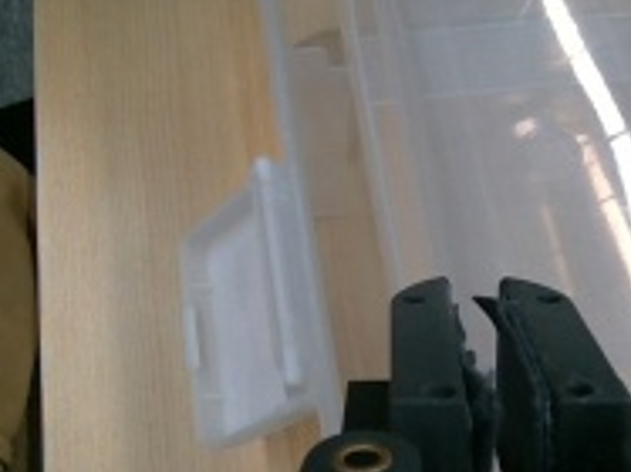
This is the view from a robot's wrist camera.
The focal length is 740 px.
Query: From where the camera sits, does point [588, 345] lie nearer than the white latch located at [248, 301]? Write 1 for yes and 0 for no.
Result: 1
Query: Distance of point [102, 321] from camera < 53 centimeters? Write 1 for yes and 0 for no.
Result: 1
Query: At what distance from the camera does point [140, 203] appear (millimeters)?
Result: 305 millimeters
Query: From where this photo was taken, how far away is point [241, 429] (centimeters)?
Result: 19.7 centimeters
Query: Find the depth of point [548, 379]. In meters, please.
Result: 0.078 meters
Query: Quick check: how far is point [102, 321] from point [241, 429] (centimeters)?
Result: 10.6 centimeters
